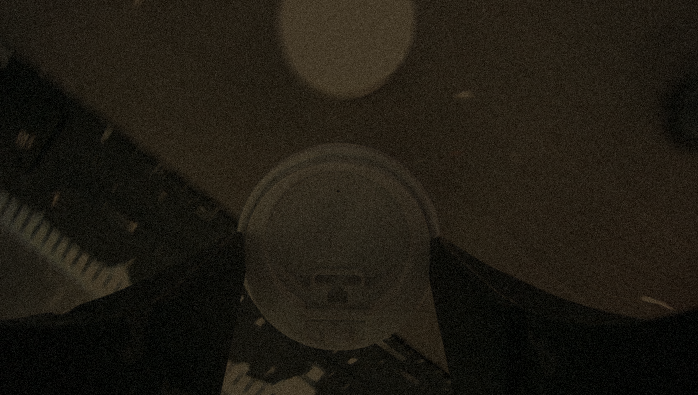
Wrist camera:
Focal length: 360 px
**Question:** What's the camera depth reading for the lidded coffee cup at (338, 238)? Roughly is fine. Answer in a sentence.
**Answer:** In camera coordinates, the lidded coffee cup at (338, 238) has a depth of 6 inches.

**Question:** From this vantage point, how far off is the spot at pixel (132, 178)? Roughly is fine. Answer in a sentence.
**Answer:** The camera sees the spot at pixel (132, 178) at a depth of 12 inches.

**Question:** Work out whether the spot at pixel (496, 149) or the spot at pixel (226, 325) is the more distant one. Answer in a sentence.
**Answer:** Between the spot at pixel (226, 325) and the spot at pixel (496, 149), the one that lies farther from the camera is the spot at pixel (496, 149).

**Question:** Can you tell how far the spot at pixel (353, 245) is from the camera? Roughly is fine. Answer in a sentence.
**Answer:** The spot at pixel (353, 245) has a depth from the camera of 6 inches.

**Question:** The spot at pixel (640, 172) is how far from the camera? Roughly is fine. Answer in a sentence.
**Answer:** From the viewpoint of this photo, the spot at pixel (640, 172) is 11 inches away.

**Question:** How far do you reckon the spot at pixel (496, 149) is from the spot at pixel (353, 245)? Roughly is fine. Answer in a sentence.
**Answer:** As the crow flies, the spot at pixel (496, 149) to the spot at pixel (353, 245) is 8 inches.

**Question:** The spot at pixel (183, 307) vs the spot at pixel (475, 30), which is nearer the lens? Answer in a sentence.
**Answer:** The spot at pixel (183, 307) and the spot at pixel (475, 30) differ in depth, and the closer of them is the spot at pixel (183, 307).

